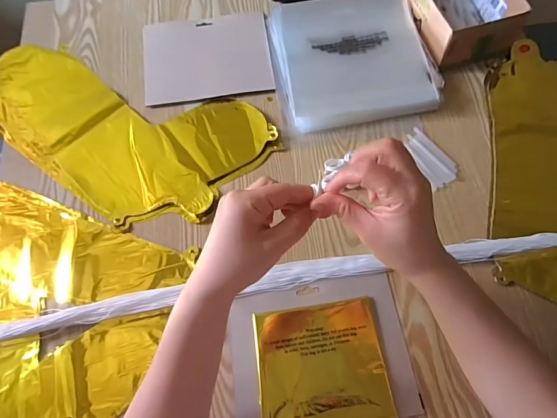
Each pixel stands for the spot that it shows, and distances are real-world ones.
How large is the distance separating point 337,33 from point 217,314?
48.2cm

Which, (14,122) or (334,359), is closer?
(334,359)

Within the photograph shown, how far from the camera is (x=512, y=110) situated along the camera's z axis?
549 mm

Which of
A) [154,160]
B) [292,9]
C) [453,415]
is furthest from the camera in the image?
[292,9]

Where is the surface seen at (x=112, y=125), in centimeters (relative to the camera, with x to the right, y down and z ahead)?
(-23.7, -11.7, 58.6)

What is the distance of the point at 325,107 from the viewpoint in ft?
1.804

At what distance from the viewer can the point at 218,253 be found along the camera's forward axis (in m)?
0.278

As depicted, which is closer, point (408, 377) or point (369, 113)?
point (408, 377)

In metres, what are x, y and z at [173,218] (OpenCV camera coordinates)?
(-0.135, 0.015, 0.507)

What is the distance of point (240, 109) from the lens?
1.892 feet

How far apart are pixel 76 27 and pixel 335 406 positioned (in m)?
0.712

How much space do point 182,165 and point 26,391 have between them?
0.317m

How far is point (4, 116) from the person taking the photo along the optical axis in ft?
1.995

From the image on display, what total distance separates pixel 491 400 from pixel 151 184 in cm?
46.8

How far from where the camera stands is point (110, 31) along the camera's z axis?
686 millimetres

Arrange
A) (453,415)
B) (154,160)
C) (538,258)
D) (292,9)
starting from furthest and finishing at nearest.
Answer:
1. (292,9)
2. (154,160)
3. (538,258)
4. (453,415)

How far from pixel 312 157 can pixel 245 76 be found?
186 millimetres

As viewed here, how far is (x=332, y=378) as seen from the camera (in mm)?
393

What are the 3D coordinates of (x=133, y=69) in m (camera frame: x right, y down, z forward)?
(-0.223, -0.215, 0.641)

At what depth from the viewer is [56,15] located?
0.703 m

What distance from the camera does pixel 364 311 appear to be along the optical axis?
0.415 meters

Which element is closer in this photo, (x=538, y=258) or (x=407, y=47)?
(x=538, y=258)

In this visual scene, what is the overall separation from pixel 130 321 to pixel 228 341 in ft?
0.404
